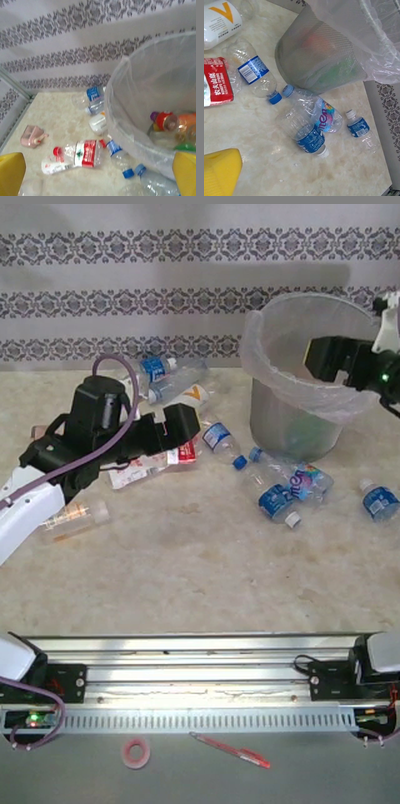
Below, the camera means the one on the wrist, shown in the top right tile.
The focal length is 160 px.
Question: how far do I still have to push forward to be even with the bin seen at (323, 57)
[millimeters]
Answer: 275 mm.

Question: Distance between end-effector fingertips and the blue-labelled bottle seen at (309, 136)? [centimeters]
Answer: Something like 28.8 cm.

